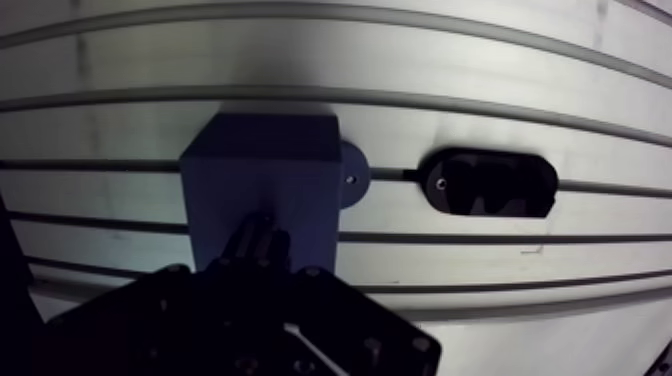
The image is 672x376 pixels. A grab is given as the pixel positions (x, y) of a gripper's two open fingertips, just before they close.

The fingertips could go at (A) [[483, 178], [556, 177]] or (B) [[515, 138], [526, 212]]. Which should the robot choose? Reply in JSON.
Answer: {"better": "B", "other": "finger_hits_object"}

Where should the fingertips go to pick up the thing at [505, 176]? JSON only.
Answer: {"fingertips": [[490, 228], [495, 124]]}

